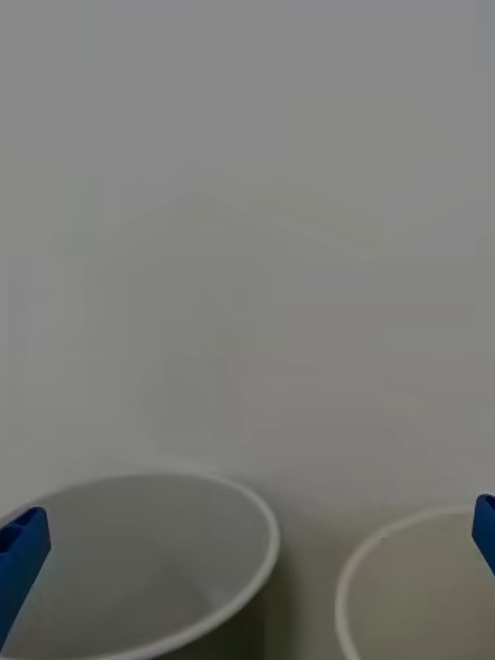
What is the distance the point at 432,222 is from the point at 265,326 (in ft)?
0.42

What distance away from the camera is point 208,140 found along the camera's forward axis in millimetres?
381

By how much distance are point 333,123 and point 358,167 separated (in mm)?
30

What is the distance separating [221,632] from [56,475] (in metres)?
0.25

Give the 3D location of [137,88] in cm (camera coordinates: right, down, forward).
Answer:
(-7.2, -16.0, 38.6)

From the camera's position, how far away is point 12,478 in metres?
0.50

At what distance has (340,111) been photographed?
1.144ft

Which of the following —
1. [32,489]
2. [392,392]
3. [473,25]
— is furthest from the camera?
[32,489]

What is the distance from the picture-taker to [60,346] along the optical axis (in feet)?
1.50

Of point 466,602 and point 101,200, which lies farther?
point 101,200

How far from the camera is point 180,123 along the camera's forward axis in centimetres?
38.4

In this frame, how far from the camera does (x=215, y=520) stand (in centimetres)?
40.5

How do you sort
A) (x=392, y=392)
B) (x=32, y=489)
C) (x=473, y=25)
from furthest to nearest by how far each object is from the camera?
1. (x=32, y=489)
2. (x=392, y=392)
3. (x=473, y=25)

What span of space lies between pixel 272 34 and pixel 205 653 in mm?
349

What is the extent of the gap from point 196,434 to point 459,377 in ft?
0.63

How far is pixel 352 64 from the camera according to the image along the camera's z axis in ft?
1.12

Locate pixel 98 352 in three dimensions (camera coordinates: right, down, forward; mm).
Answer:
(-116, 18, 449)

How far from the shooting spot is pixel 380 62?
33.5cm

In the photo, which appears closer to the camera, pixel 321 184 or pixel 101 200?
pixel 321 184

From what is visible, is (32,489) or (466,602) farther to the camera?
(32,489)

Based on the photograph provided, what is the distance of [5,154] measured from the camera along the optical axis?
17.01 inches

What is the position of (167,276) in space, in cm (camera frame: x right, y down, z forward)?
(-5.8, -3.8, 41.6)

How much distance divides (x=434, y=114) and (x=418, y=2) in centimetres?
6.0
